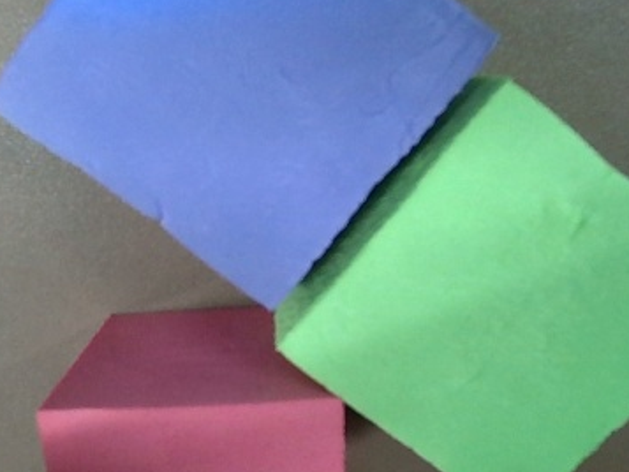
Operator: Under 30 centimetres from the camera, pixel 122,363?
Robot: Yes
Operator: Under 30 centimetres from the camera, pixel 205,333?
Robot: Yes
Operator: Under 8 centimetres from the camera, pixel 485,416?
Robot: No
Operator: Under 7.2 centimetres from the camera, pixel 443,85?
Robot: No
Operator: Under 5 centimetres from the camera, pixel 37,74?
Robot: No
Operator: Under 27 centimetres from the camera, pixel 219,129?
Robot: Yes
